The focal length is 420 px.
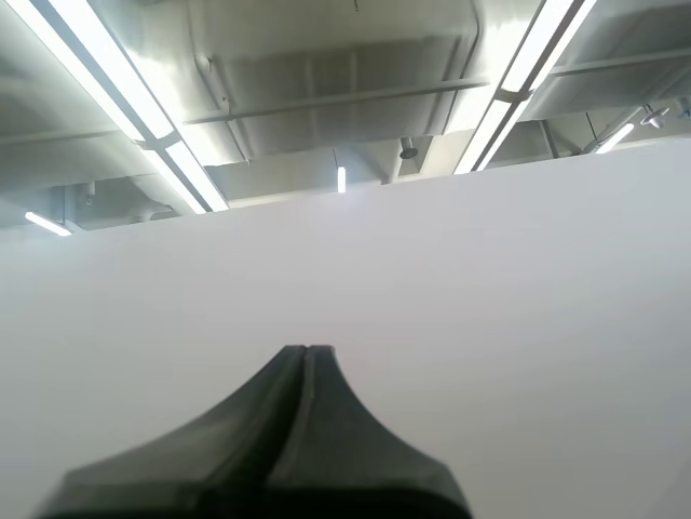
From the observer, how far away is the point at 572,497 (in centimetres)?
47.7

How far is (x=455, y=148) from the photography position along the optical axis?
132.20 inches

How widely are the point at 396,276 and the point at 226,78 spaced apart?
2.07 metres

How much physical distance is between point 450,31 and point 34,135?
2.32 m

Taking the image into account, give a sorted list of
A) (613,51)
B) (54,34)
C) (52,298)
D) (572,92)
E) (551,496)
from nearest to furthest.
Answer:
1. (551,496)
2. (52,298)
3. (54,34)
4. (613,51)
5. (572,92)

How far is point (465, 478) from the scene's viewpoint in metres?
0.48

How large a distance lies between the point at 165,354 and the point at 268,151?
2648mm

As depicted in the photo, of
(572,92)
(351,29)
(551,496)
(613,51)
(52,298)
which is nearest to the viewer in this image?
(551,496)

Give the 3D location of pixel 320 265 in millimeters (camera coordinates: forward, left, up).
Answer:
(548, 43, -9)

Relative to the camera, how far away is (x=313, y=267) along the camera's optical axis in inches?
21.54

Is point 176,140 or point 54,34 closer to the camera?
point 54,34

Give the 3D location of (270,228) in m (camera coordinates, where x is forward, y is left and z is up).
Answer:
(0.564, 0.111, 0.040)

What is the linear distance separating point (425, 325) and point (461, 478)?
179 millimetres

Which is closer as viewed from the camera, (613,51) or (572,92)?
(613,51)

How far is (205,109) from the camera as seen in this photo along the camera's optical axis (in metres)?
2.45

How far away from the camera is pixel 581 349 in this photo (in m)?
0.52

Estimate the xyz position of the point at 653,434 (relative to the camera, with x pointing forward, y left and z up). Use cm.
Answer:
(49.5, -35.8, -20.9)

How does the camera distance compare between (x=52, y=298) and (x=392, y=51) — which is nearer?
(x=52, y=298)

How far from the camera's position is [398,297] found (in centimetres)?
53.7

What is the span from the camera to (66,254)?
554mm

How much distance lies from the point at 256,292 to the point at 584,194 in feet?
1.54

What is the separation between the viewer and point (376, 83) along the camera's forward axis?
7.721 ft

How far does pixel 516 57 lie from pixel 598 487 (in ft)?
6.18
